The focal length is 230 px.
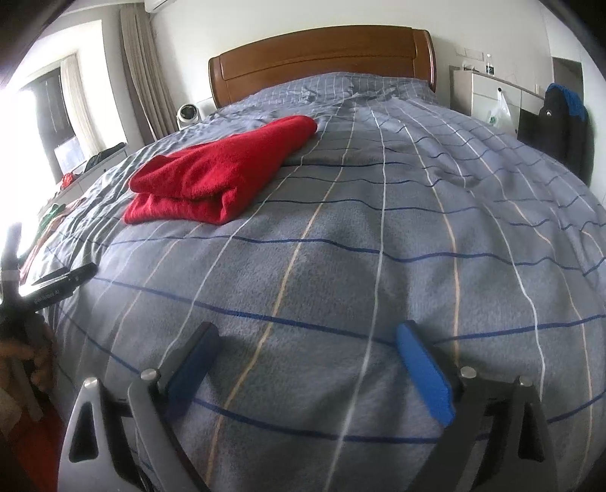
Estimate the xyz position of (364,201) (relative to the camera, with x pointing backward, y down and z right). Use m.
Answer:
(-0.161, -0.043, 0.043)

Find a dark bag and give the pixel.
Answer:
[568, 125]

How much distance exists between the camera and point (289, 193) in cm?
18.3

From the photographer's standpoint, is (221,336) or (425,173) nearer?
(221,336)

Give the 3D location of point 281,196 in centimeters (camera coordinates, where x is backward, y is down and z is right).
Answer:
(-18.0, -5.1, -1.9)

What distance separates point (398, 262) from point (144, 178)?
9.67 inches

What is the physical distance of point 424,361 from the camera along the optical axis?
68mm

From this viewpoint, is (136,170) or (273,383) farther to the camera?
(136,170)

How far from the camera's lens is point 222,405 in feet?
0.24

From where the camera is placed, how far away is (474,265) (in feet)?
0.34

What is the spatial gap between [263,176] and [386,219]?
112 millimetres

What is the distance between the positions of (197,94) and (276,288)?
95.07 inches

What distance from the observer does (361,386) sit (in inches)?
2.93

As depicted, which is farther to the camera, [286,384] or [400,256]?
[400,256]

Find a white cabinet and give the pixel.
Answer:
(489, 95)

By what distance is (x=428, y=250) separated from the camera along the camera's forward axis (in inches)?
4.63

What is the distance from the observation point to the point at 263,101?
115.3 cm

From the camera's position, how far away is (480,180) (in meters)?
0.18

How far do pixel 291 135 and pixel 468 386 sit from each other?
0.872 feet
